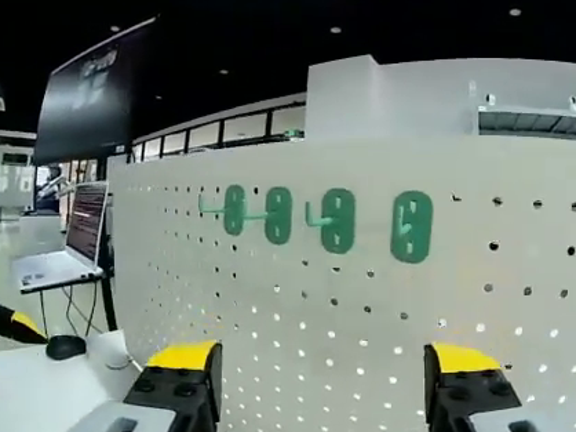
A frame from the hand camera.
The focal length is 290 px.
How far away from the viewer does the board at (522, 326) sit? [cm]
The depth is 12.4 cm.

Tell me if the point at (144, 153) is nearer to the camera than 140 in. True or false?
False.

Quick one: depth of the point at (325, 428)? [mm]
Approximately 210 mm.

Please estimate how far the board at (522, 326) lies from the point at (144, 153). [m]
Best guess: 7.044 m.

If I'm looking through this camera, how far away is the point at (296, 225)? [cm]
Somewhere near 22.0 cm.

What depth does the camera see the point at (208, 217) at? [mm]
284 mm from the camera.

